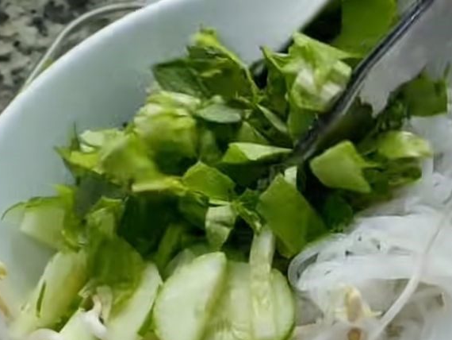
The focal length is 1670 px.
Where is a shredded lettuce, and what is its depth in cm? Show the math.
Pixel: (231, 156)
Edges: (31, 235), (443, 79)
Span in the image = √((443 − 31)² + (235 − 79)²) = 441 px
Physical span ≈ 11.5 cm
Distance from the camera = focal length × physical span / span in the image = 1670 × 11.5 / 441 = 43.5 cm
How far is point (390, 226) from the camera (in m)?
0.431
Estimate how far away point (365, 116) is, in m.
0.436
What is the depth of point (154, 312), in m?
0.422
